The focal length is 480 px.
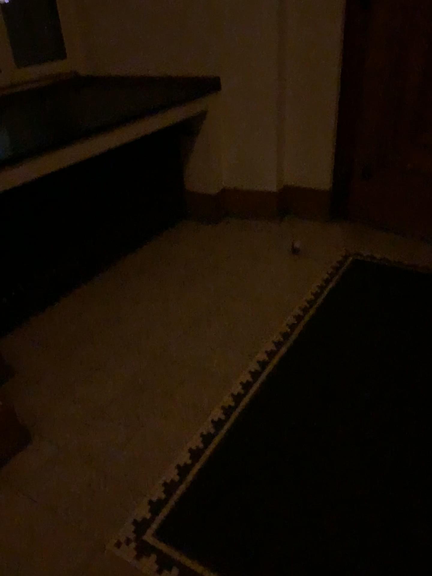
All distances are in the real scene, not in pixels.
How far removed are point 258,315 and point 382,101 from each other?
5.04 feet

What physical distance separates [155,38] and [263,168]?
1.11 m

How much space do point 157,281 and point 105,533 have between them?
1.49 m

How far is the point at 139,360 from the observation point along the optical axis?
2.18m

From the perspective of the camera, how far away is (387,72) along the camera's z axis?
9.06ft

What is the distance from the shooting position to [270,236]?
3.15m

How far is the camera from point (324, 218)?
3.34m

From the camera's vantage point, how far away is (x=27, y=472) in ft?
5.52

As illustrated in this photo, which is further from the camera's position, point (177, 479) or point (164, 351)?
point (164, 351)

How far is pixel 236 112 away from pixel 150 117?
75 centimetres

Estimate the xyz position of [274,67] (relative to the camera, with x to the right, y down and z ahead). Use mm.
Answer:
(371, -1337, 2967)

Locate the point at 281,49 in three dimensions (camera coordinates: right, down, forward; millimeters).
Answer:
(410, -1439, 2947)

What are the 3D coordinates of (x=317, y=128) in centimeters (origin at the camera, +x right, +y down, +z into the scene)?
(67, -101, 314)

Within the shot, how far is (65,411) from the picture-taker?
1.93 metres

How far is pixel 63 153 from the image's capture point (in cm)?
219

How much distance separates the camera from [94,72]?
3.36 m

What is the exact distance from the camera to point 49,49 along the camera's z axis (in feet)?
11.1

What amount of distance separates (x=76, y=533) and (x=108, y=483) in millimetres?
186

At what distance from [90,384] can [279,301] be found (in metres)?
1.05
